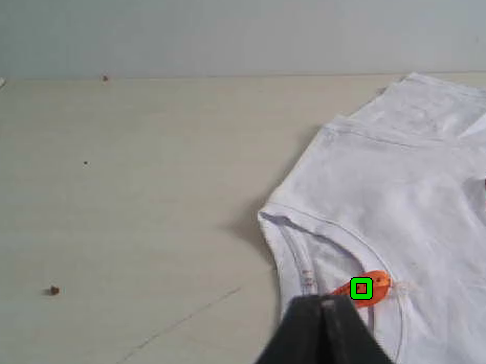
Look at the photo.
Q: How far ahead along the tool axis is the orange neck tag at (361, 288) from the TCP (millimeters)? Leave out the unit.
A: 190
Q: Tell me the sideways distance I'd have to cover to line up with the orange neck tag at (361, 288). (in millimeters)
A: right 28
